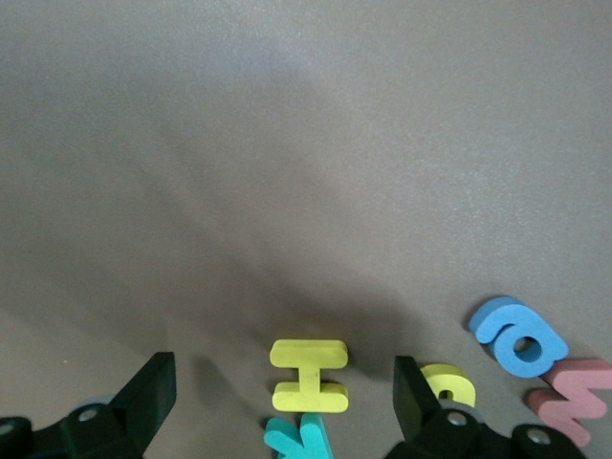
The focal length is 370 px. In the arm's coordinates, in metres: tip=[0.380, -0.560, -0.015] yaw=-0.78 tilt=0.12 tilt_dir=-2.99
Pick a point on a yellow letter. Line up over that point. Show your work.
Yellow letter: pixel (309, 376)
Spot straight below the gripper: (285, 373)
Gap right in the picture ≈ 0.011 m
Gap up in the picture ≈ 0.007 m
Picture right, in the arm's axes = (cos(yaw), sin(yaw)) = (cos(-0.78), sin(-0.78)) = (0.711, -0.703)
Picture up, in the arm's axes = (-sin(yaw), cos(yaw)) = (0.703, 0.711)
Move = gap right * picture right + gap up * picture up = 0.011 * (0.711, -0.703) + 0.007 * (0.703, 0.711) = (0.013, -0.003) m
New position = tip + move = (0.380, -0.560) + (0.013, -0.003) = (0.393, -0.563) m
Distance to move = sqrt(0.013^2 + (-0.003)^2) = 0.013 m
Lined up before moving (within 0.02 m)? 0.013 < 0.02, so yes
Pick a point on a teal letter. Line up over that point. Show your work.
Teal letter: pixel (301, 440)
Spot straight below the gripper: (285, 373)
Gap right in the picture ≈ 0.008 m
Gap up in the picture ≈ -0.026 m
Picture right, in the arm's axes = (cos(yaw), sin(yaw)) = (cos(-0.78), sin(-0.78)) = (0.711, -0.703)
Picture up, in the arm's axes = (-sin(yaw), cos(yaw)) = (0.703, 0.711)
Move = gap right * picture right + gap up * picture up = 0.008 * (0.711, -0.703) + (-0.026) * (0.703, 0.711) = (-0.013, -0.024) m
New position = tip + move = (0.380, -0.560) + (-0.013, -0.024) = (0.367, -0.584) m
Distance to move = sqrt((-0.013)^2 + (-0.024)^2) = 0.027 m
Lined up before moving (within 0.02 m)? 0.027 >= 0.02, so no
